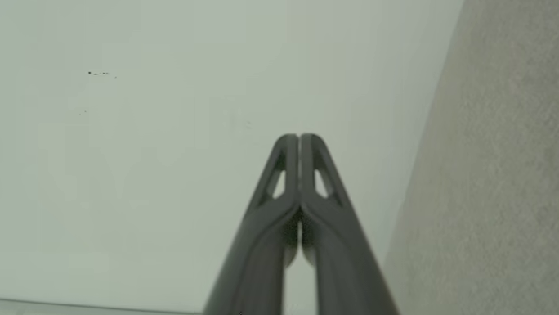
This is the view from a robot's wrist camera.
Given 1 metre, is the surface at (214, 113) nearer the camera than that? Answer in JSON.
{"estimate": true}
Given 2.3 metres, is the surface at (167, 276) nearer the camera than that? Answer in JSON.
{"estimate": true}
Given 0.4 metres, is the surface at (29, 51) nearer the camera than that? Answer in JSON.
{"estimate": false}
